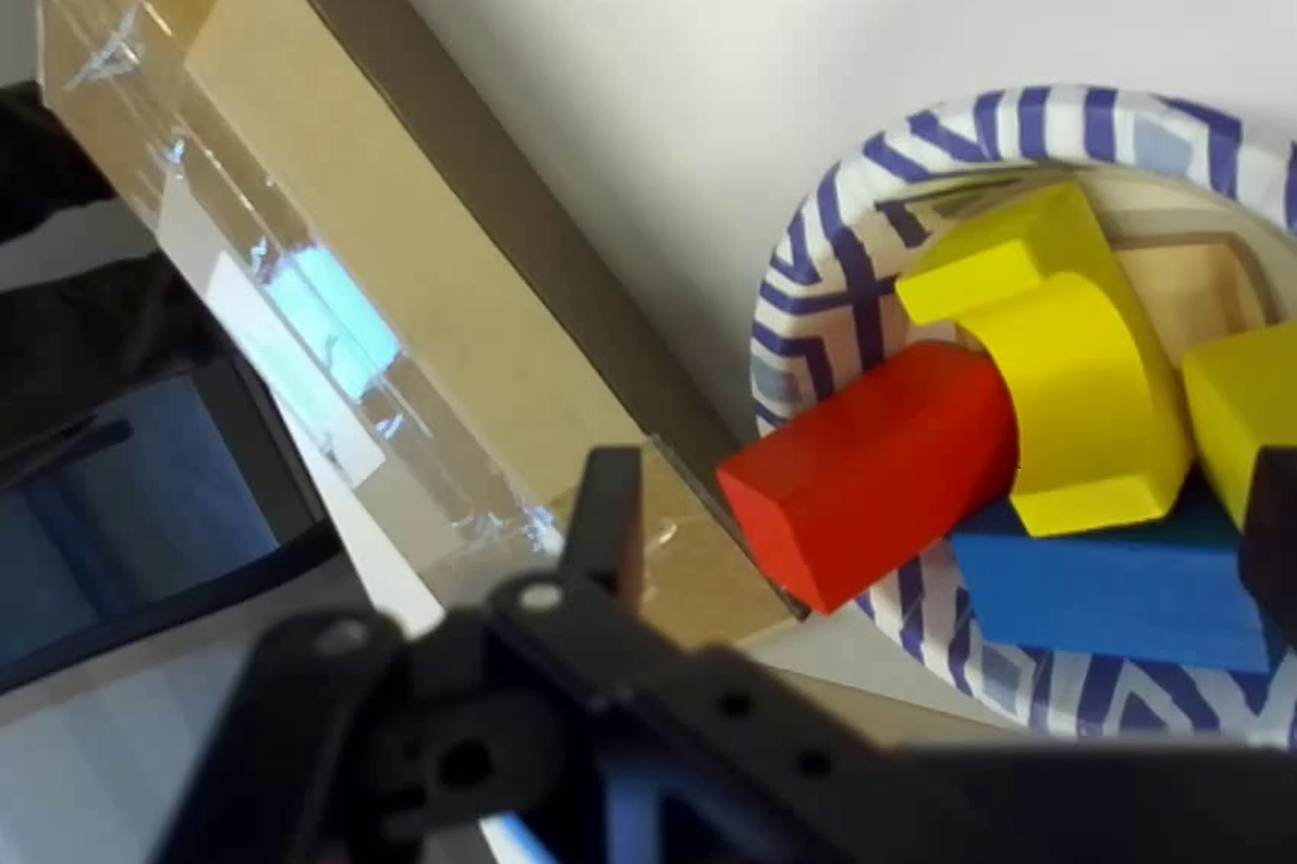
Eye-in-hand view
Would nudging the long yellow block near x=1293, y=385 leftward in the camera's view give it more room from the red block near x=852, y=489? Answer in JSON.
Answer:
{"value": "no"}
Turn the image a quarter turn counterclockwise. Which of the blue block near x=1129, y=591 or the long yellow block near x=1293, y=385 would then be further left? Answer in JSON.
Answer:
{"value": "the long yellow block"}
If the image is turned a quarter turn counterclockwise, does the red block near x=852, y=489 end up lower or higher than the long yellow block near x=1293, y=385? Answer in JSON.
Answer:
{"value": "lower"}
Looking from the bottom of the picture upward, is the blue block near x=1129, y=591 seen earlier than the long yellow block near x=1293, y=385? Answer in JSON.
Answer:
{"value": "yes"}
